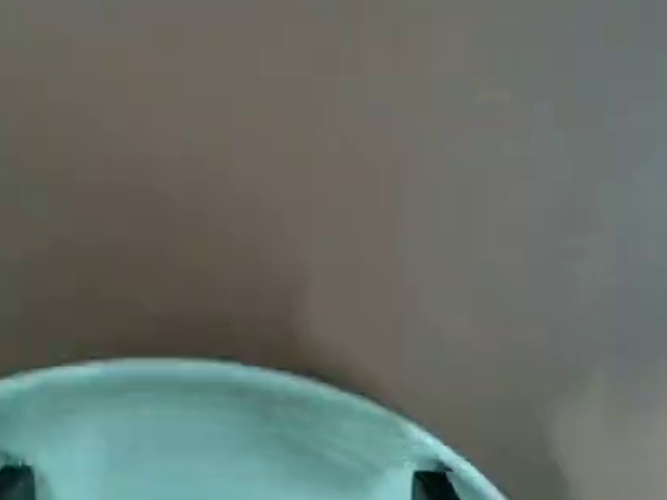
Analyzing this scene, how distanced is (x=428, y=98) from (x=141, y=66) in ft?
0.17

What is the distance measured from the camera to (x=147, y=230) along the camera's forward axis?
0.12 meters

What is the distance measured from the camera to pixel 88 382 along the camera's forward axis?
122 mm

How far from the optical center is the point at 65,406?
5.06 inches

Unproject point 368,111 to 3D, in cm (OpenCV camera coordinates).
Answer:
(0.6, -2.6, 12.2)

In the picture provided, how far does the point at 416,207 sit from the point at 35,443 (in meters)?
0.10

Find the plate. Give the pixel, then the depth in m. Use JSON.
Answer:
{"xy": [210, 451], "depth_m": 0.141}

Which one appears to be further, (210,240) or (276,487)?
(276,487)

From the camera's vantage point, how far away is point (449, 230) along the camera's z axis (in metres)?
0.13

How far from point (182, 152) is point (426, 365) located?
7.1cm

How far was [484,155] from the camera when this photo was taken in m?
0.13

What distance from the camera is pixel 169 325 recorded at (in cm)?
13.2

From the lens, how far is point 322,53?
0.12 metres

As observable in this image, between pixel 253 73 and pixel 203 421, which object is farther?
pixel 203 421

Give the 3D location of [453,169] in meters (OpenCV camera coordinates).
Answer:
(0.023, -0.016, 0.129)

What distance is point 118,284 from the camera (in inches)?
4.99

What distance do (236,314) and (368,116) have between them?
0.158 feet
